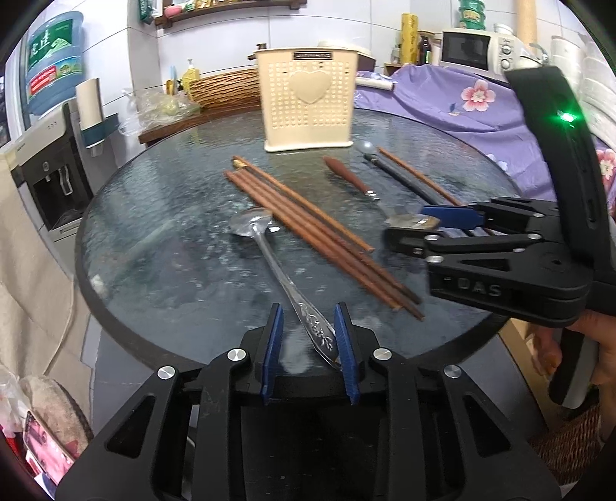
Which is nearest the camera out of the surface at (246, 82) and the surface at (449, 247)?
=> The surface at (449, 247).
Tell which is farther away: the surface at (223, 150) or the surface at (323, 179).
=> The surface at (223, 150).
What is the distance between the camera and the surface at (384, 324)? A rough figure will do. Write numbers in words.
=> One hundred twenty-seven millimetres.
distance camera the surface at (445, 419)
A rough figure will do. Write numbers in words.
=> Forty-seven millimetres.
If I'm looking through this camera, how far away is the surface at (326, 108)? A rough figure will do. Write numbers in words.
=> Two hundred ninety-four millimetres.
I need the actual distance from the surface at (246, 82) to the surface at (449, 247), not the on-screen one. A rough figure will do. Write numbers in words.
=> Eight hundred ninety-four millimetres.
